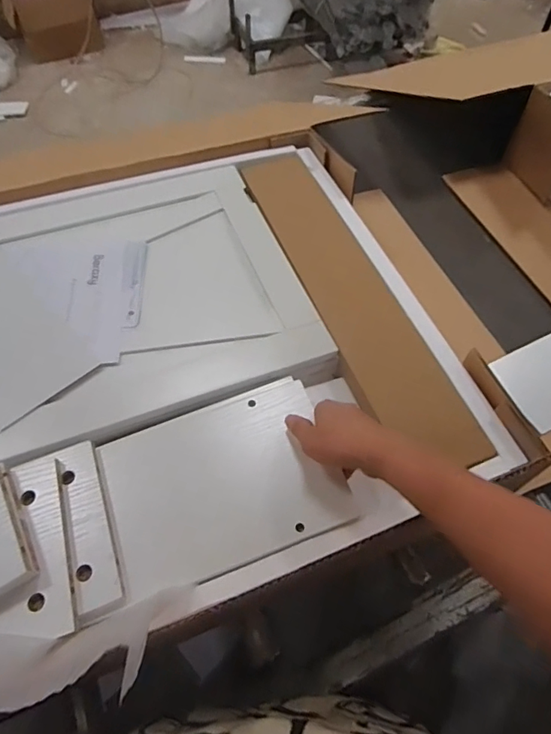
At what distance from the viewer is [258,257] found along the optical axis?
664 mm

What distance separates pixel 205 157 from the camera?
0.780m

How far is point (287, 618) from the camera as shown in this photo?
20.85 inches

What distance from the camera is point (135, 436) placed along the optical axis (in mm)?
520

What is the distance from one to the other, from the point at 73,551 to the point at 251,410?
8.66 inches

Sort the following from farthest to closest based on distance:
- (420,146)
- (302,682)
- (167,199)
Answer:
(420,146), (167,199), (302,682)

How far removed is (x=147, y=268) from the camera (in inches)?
25.54

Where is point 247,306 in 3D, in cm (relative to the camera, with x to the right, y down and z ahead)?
(-3.7, -8.1, 63.1)

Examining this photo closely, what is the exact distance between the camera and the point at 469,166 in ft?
3.264

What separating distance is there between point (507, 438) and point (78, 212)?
639 mm

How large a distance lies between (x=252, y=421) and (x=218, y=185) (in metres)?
0.411

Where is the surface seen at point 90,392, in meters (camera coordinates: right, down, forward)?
(-0.214, 0.029, 0.548)

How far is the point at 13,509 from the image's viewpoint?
17.33 inches

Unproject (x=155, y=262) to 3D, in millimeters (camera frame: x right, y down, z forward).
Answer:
(-166, -144, 655)

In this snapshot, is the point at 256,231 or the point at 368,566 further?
the point at 256,231

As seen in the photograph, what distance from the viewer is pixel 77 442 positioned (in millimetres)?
501

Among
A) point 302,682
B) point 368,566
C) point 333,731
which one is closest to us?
point 333,731

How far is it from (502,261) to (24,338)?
78.9 cm

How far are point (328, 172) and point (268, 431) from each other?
1.533 feet

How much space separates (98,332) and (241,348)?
178 mm

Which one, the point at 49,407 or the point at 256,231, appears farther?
the point at 256,231

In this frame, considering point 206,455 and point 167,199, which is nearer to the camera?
point 206,455

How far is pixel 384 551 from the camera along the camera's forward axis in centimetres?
58.4
